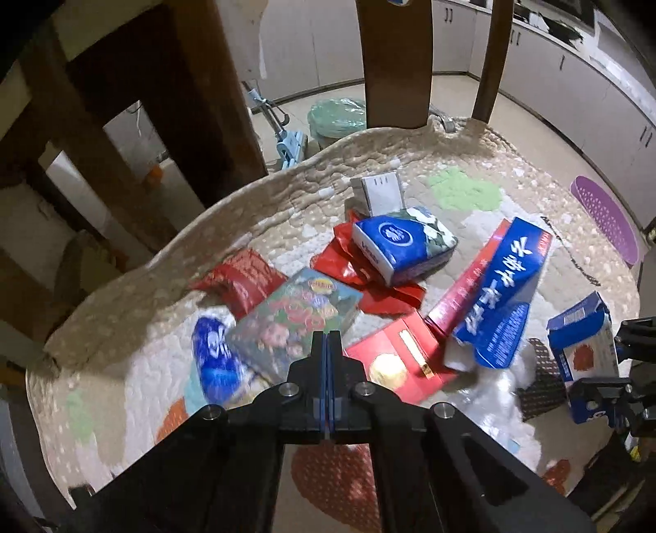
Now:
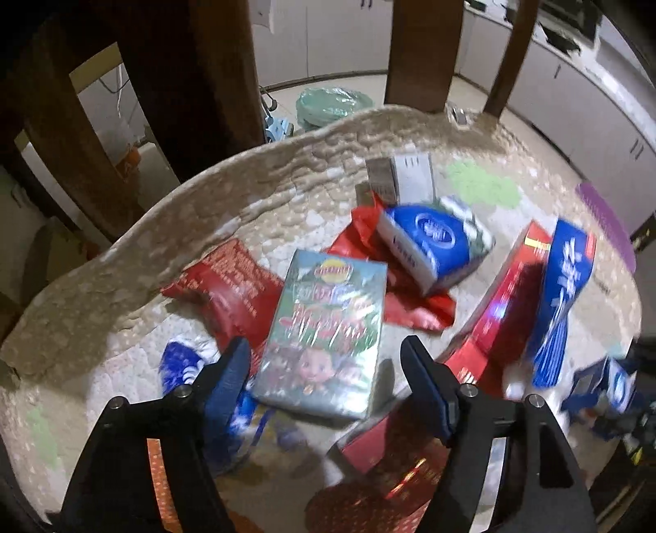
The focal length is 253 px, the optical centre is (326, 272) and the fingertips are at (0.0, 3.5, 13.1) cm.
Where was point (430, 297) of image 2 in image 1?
[398, 288]
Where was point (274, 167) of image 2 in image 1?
[274, 192]
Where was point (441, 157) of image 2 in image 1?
[426, 167]
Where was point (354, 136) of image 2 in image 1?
[341, 159]
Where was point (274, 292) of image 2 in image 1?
[278, 283]
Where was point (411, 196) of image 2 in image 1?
[382, 209]
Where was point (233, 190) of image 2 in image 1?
[244, 214]
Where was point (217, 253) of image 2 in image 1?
[236, 257]
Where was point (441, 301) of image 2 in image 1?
[410, 290]
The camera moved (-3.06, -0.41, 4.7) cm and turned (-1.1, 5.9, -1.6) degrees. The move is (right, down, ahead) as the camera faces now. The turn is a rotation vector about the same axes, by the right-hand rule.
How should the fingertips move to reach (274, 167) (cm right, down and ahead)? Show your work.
In image 1: (274, 192)
Lens distortion: small
With the camera's turn undone = (274, 192) rotated by (1.1, -5.9, 1.6) degrees = (248, 183)
Disparity in x = 248 − 274 = -26 px
Pixels from centre = 248 − 326 = -78 px
Depth = (focal length × move right − pixels from centre × move ahead) ÷ disparity = (253 × (-3.06) − (-78) × 4.7) ÷ (-26) = (-774.18 − (-366.6)) ÷ (-26) = -407.58 ÷ (-26) = 15.7 cm
Right of the camera ≈ -3.5 cm
Down from the camera ≈ -7.1 cm
From the fingertips = (right, down, depth) − fingertips = (-3.5, -7.1, 15.7) − (0.0, 3.5, 13.1) = (-3.5, -10.6, 2.6) cm
If I closed now, would that point be between the fingertips? no
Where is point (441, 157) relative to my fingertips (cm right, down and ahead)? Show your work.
In image 1: (426, 167)
Lens distortion: too large to triangulate
Depth by eye ≈ 23.5 cm
Right of the camera ≈ 12.6 cm
Down from the camera ≈ -12.7 cm
From the fingertips = (right, down, depth) − fingertips = (12.6, -12.7, 23.5) − (0.0, 3.5, 13.1) = (12.6, -16.2, 10.4) cm
If I closed now, would that point be between the fingertips? no
